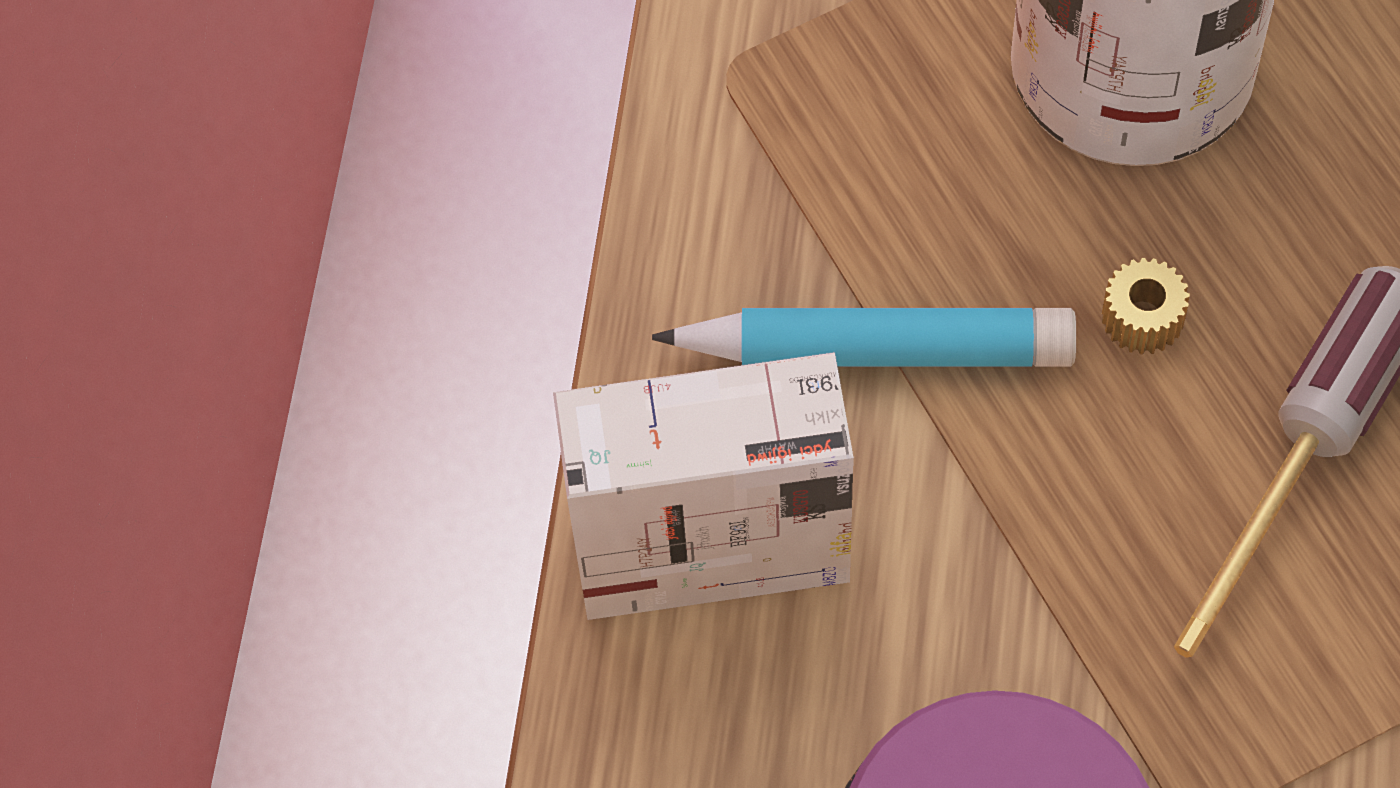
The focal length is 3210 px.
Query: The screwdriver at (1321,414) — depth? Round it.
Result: about 90 centimetres
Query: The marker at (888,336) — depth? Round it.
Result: about 92 centimetres
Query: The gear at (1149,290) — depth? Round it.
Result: about 94 centimetres
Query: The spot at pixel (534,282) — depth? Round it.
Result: about 166 centimetres
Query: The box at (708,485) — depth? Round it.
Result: about 84 centimetres
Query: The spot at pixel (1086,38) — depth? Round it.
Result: about 91 centimetres
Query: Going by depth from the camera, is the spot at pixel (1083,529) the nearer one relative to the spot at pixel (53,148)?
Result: yes
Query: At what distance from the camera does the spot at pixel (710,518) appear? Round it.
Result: about 85 centimetres
